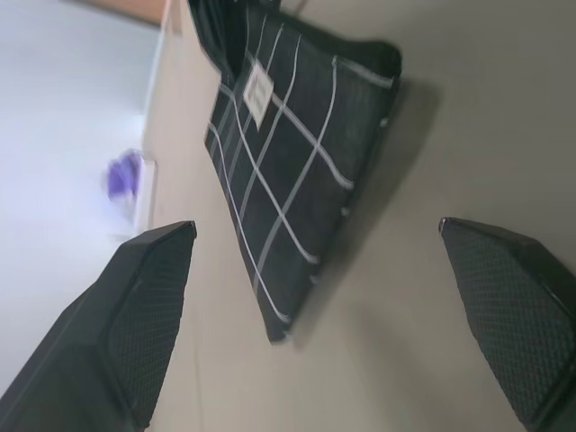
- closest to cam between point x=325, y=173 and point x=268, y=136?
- Point x=325, y=173.
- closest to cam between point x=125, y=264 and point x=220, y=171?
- Point x=125, y=264.
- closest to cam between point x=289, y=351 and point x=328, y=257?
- Point x=328, y=257.
